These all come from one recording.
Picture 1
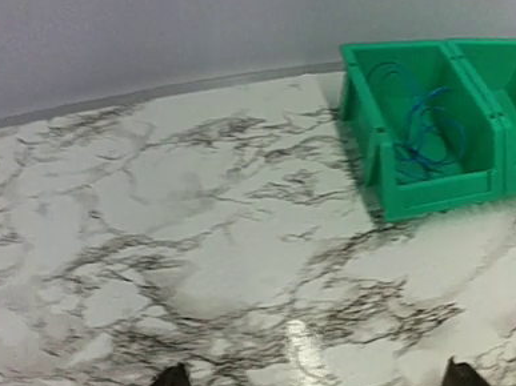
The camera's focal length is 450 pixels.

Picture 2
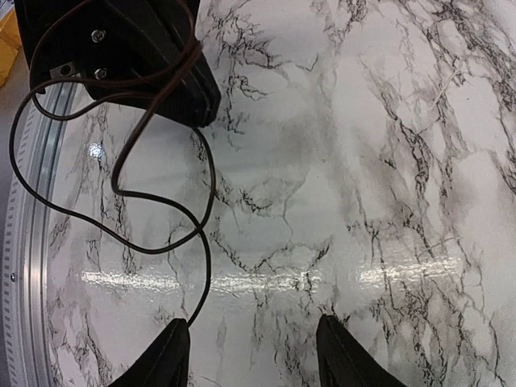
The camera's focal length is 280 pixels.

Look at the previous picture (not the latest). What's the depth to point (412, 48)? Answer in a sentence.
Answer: The depth of point (412, 48) is 43.4cm.
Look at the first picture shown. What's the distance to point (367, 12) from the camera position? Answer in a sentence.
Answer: Point (367, 12) sits 50.3cm from the camera.
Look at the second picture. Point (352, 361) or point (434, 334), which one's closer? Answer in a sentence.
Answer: Checking point (434, 334) against point (352, 361), the one with less depth is point (352, 361).
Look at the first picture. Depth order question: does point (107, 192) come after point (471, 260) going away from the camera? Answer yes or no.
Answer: yes
